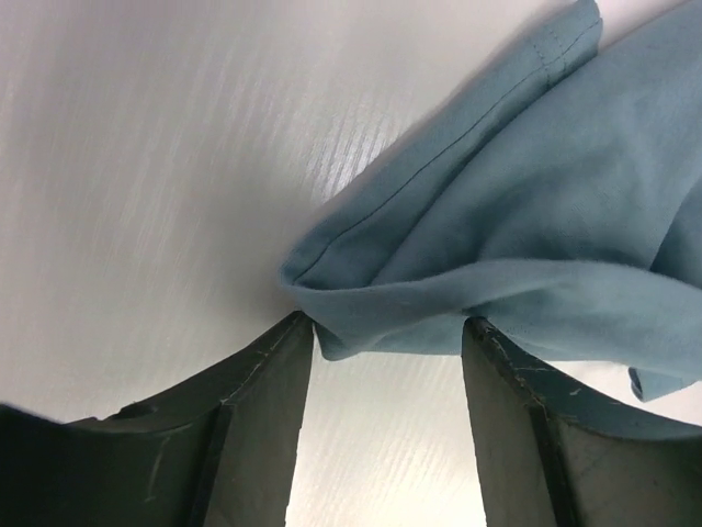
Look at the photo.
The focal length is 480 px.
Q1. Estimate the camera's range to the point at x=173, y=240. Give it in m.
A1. about 0.131 metres

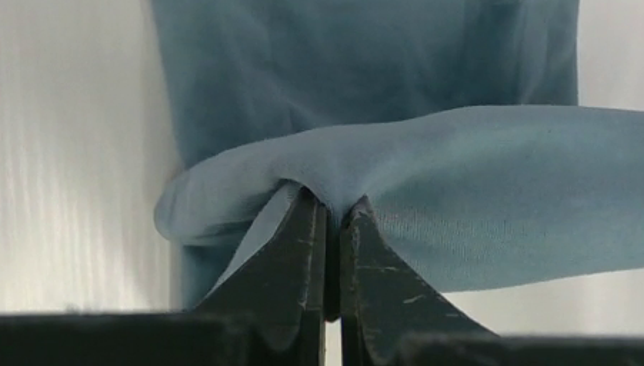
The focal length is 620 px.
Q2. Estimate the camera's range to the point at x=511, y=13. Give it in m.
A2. about 0.364 metres

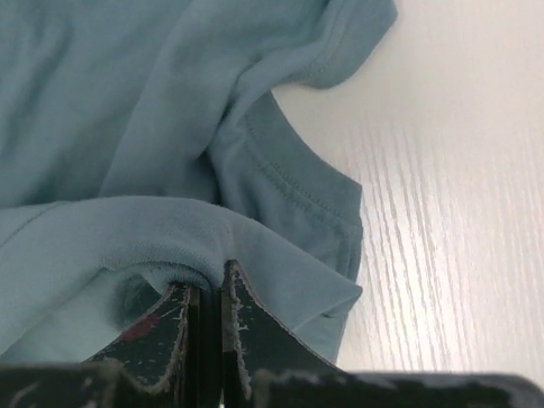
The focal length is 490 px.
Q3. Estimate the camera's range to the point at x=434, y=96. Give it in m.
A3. about 0.259 metres

